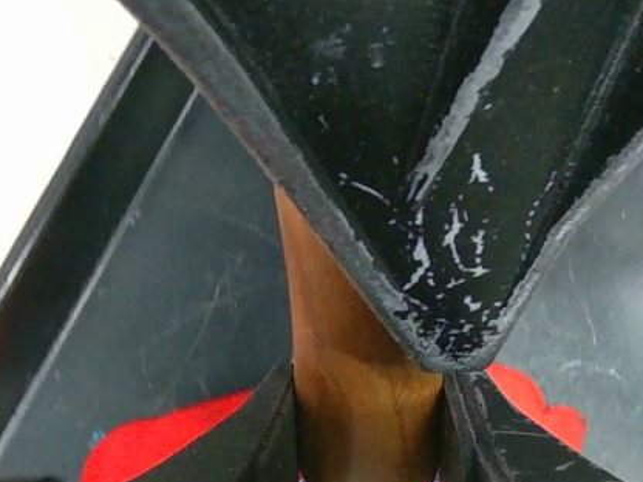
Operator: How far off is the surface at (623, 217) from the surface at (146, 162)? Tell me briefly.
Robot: They're about 15.4 centimeters apart.
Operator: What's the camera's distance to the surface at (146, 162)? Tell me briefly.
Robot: 21.8 centimeters.
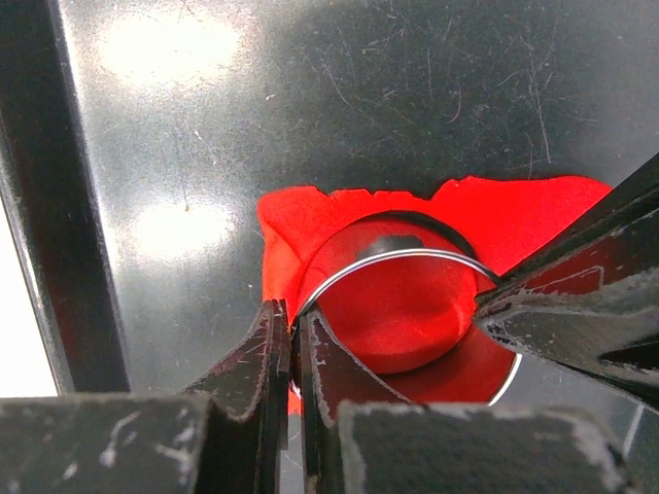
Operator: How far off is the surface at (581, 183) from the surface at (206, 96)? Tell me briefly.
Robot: They're about 12.6 centimeters apart.
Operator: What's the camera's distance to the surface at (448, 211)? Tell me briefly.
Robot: 15.3 centimeters.
